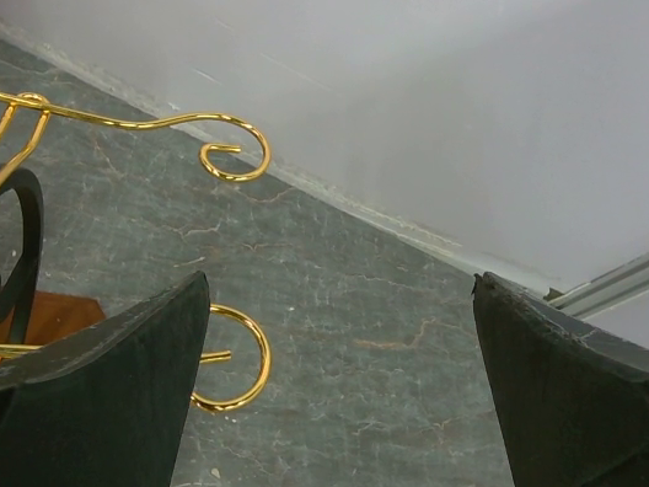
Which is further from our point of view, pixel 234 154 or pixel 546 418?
pixel 234 154

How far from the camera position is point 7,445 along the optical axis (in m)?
0.063

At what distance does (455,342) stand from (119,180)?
17.19 inches

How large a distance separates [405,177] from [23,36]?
0.466 meters

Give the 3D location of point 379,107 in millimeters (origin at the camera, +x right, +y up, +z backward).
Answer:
(58, 143, -500)

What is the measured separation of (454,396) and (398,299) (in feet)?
0.428

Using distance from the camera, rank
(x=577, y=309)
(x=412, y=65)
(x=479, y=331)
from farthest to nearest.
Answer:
1. (x=577, y=309)
2. (x=412, y=65)
3. (x=479, y=331)

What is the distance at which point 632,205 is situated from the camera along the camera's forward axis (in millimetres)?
539

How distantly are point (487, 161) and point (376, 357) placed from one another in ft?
0.829

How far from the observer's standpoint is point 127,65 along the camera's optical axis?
1.768ft

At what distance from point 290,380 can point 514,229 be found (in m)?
0.345

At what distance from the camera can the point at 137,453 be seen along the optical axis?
0.330 feet

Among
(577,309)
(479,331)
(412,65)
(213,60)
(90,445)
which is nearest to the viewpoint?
(90,445)

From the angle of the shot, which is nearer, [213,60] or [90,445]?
[90,445]

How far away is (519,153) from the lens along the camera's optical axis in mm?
509

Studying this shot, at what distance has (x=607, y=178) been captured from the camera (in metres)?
0.513

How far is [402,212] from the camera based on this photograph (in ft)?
2.065

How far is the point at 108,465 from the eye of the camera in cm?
8.9

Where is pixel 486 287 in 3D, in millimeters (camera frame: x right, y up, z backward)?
(46, -12, -136)

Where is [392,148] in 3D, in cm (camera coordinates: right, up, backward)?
(7.8, 10.8, -54.1)

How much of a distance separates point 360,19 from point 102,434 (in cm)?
42.2

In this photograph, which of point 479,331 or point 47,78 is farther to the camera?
point 47,78

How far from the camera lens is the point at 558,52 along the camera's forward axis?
0.410 metres
